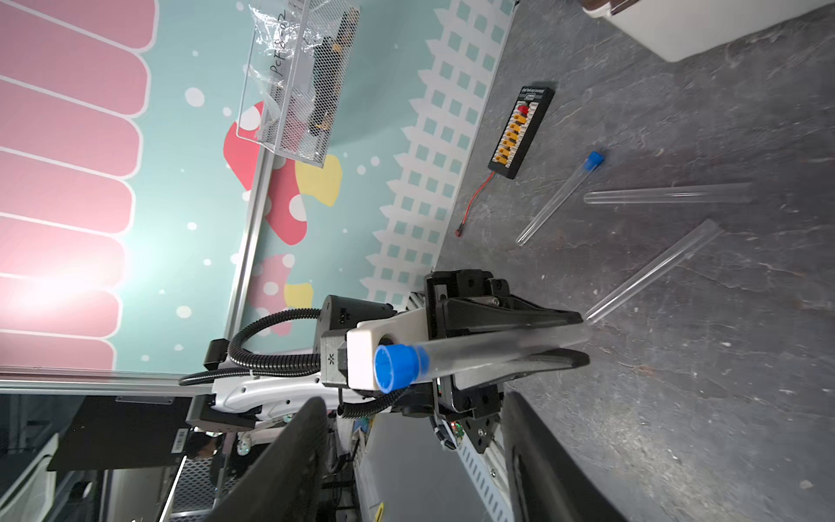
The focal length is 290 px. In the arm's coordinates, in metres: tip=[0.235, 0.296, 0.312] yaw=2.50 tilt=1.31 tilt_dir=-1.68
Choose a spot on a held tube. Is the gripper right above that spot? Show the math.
Held tube: pixel (496, 349)
Going straight down, the gripper lands at: (778, 431)
Error right in the image ≈ -0.022 m
Error up in the image ≈ 0.032 m
Image right, in the arm's axes = (cos(yaw), sin(yaw)) = (cos(2.50), sin(2.50)) = (-0.801, 0.598)
Image up, in the arm's axes = (-sin(yaw), cos(yaw)) = (-0.598, -0.801)
Move = error right × image right + error up × image up = -0.022 × (-0.801, 0.598) + 0.032 × (-0.598, -0.801) = (-0.002, -0.039) m
New position = tip + move = (0.235, 0.296) + (-0.002, -0.039) = (0.233, 0.257) m
Distance to move = √((-0.002)² + (-0.039)²) = 0.039 m
Lined up (within 0.02 m)? 0.039 ≥ 0.02, so no
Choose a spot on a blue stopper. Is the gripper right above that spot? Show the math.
Blue stopper: pixel (395, 367)
Going straight down, the gripper lands at: (778, 431)
Error right in the image ≈ -0.015 m
Error up in the image ≈ 0.017 m
Image right, in the arm's axes = (cos(yaw), sin(yaw)) = (cos(2.50), sin(2.50)) = (-0.801, 0.598)
Image up, in the arm's axes = (-sin(yaw), cos(yaw)) = (-0.598, -0.801)
Move = error right × image right + error up × image up = -0.015 × (-0.801, 0.598) + 0.017 × (-0.598, -0.801) = (0.002, -0.023) m
New position = tip + move = (0.235, 0.296) + (0.002, -0.023) = (0.237, 0.273) m
Distance to move = √(0.002² + (-0.023)²) = 0.023 m
Lined up (within 0.02 m)? 0.023 ≥ 0.02, so no
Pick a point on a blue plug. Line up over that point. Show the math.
Blue plug: pixel (593, 160)
Going straight down, the gripper lands at: (778, 431)
Error right in the image ≈ -0.039 m
Error up in the image ≈ 0.284 m
Image right, in the arm's axes = (cos(yaw), sin(yaw)) = (cos(2.50), sin(2.50)) = (-0.801, 0.598)
Image up, in the arm's axes = (-sin(yaw), cos(yaw)) = (-0.598, -0.801)
Move = error right × image right + error up × image up = -0.039 × (-0.801, 0.598) + 0.284 × (-0.598, -0.801) = (-0.139, -0.251) m
New position = tip + move = (0.235, 0.296) + (-0.139, -0.251) = (0.096, 0.045) m
Distance to move = √((-0.139)² + (-0.251)²) = 0.287 m
Already lined up (within 0.02 m)? 0.287 ≥ 0.02, so no
